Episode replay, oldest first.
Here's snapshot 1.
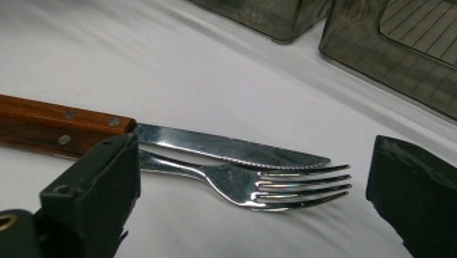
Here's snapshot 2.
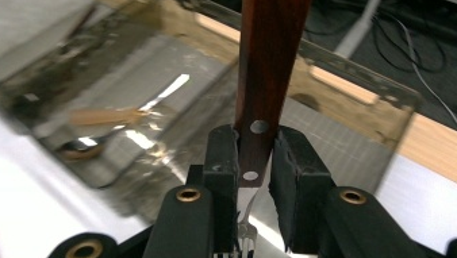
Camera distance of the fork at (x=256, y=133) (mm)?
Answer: About 91 millimeters
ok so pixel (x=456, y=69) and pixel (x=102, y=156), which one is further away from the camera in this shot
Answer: Pixel (x=456, y=69)
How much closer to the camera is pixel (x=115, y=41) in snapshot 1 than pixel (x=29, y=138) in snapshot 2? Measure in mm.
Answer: 113 millimeters
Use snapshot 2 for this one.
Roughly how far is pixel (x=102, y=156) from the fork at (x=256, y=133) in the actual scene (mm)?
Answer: About 284 millimeters
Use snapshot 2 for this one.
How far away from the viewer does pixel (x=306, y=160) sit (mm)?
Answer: About 76 millimeters
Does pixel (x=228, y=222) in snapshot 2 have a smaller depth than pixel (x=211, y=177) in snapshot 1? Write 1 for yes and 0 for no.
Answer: 1
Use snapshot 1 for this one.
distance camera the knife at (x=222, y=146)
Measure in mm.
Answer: About 155 millimeters
